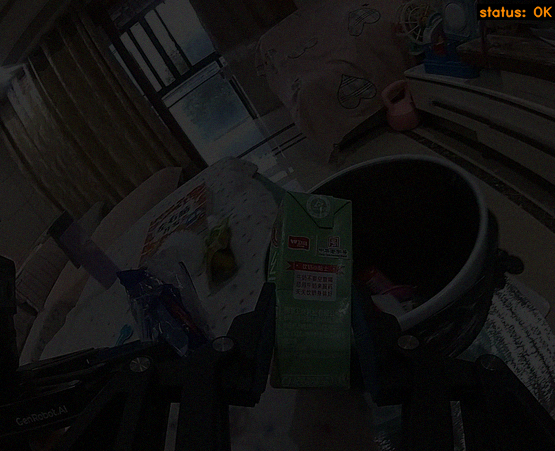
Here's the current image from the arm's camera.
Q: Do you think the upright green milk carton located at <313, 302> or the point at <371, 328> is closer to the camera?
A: The point at <371, 328>
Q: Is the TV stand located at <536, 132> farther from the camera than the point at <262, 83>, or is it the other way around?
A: The point at <262, 83>
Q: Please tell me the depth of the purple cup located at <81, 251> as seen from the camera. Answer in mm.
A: ~499 mm
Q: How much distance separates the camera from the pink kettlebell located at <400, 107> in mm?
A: ~1231 mm
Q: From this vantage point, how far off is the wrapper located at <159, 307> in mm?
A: ~157 mm
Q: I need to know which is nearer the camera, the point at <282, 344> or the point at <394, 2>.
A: The point at <282, 344>
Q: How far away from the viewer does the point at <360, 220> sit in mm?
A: ~320 mm
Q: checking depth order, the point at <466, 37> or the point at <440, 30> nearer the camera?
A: The point at <466, 37>
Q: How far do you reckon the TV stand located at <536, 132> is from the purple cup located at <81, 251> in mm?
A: ~1158 mm
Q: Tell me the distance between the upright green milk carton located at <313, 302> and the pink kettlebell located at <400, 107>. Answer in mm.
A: ~1414 mm
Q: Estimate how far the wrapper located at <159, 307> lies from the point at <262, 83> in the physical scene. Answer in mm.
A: ~3602 mm
